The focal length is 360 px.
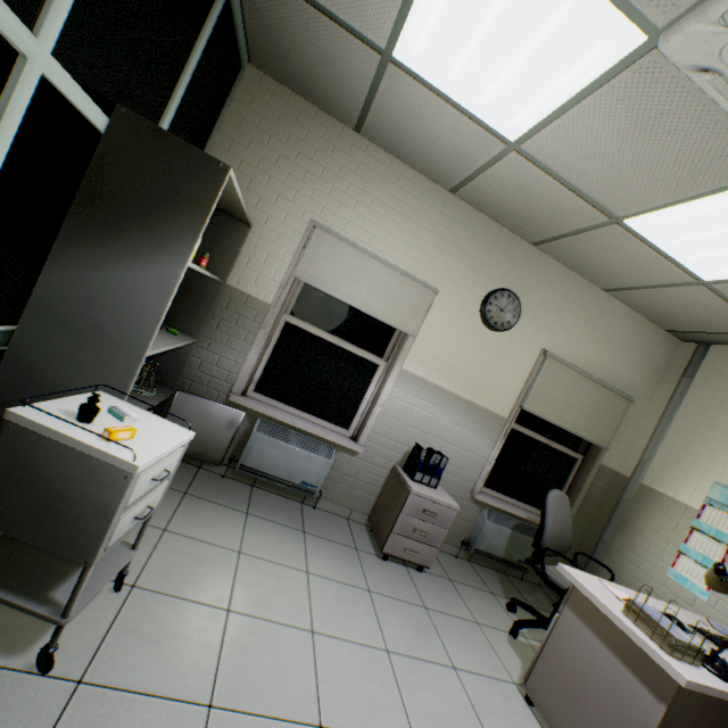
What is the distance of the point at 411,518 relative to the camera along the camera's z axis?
3182 mm

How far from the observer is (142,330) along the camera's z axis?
182 centimetres

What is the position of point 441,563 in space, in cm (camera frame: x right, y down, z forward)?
(79, 201, 367)

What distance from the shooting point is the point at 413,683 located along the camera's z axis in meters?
2.08

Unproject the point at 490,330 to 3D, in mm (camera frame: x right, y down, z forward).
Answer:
(1297, -343, 3723)

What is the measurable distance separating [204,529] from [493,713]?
2.10 metres

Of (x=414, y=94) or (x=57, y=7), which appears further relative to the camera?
(x=414, y=94)

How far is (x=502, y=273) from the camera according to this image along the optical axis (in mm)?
3682

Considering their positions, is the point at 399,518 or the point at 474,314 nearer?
the point at 399,518

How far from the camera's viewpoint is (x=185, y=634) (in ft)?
5.71

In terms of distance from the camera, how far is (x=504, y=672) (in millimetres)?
2520

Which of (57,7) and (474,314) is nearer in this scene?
(57,7)

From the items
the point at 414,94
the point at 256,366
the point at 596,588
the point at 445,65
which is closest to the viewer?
the point at 445,65

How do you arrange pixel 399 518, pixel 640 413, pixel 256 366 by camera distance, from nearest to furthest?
1. pixel 399 518
2. pixel 256 366
3. pixel 640 413

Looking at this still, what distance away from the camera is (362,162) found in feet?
10.7

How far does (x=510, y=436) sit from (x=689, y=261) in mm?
2235

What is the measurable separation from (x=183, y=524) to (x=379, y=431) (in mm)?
1846

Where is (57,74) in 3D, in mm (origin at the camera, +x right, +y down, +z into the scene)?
(-1138, -1075, 1352)

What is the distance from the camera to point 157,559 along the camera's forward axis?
2.09m

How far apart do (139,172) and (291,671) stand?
2536 millimetres

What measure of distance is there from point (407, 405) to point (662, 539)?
285cm

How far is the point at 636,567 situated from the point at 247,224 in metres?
4.96

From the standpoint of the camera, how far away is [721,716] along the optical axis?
1.83 meters
